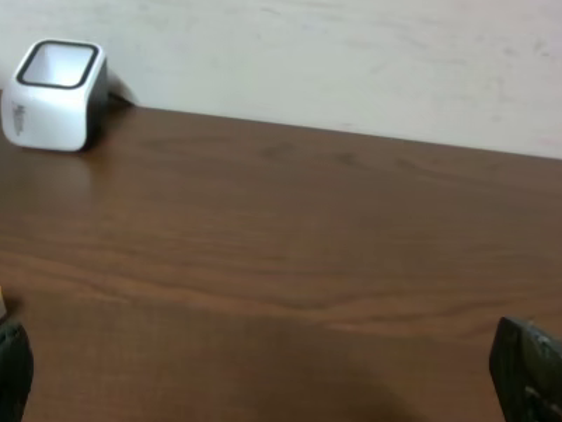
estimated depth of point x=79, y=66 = 0.48 m
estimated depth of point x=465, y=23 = 0.54 m
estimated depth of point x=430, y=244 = 0.42 m
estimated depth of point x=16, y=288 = 0.31 m
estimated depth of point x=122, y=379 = 0.27 m
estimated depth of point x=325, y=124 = 0.61 m
